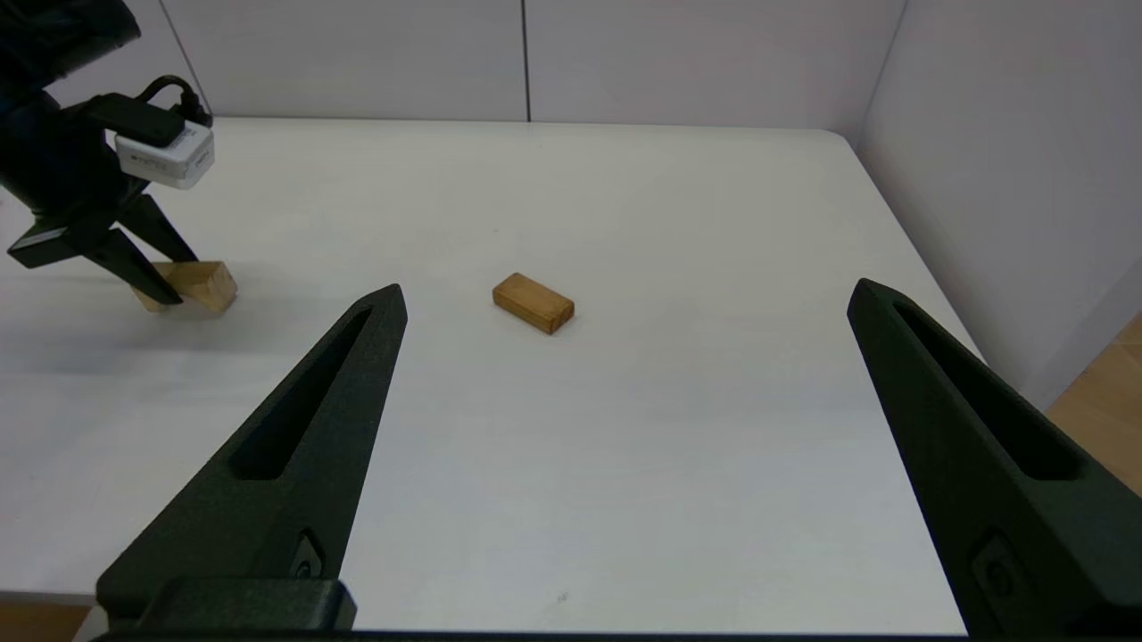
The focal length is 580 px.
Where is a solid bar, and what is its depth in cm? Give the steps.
Pixel: (533, 301)
Edge pixels: (498, 285), (567, 321)
Span in pixels = sqrt((567 - 498)^2 + (321 - 285)^2) = 78 px
Real span: about 6.2 cm
Depth = focal length * real span / span in pixels = 580 * 6.2 / 78 = 46.1 cm
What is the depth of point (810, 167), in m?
0.632
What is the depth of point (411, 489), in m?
0.332
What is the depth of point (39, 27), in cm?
32.1
